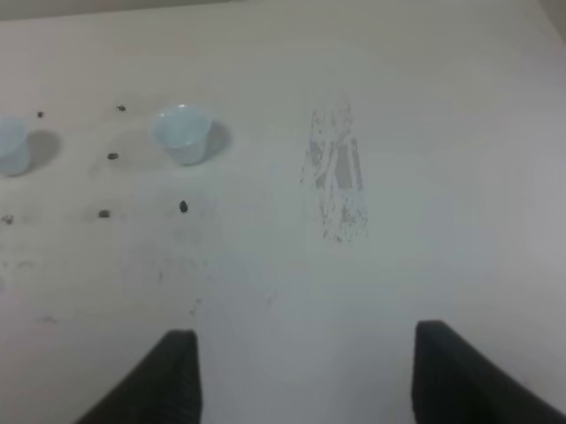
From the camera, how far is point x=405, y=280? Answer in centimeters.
40.3cm

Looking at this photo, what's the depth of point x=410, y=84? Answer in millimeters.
548mm

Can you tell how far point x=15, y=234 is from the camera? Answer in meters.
0.462m

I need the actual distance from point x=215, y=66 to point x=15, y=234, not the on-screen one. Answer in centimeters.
27.2cm

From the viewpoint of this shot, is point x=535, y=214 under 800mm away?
Yes

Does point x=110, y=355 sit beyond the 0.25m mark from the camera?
Yes

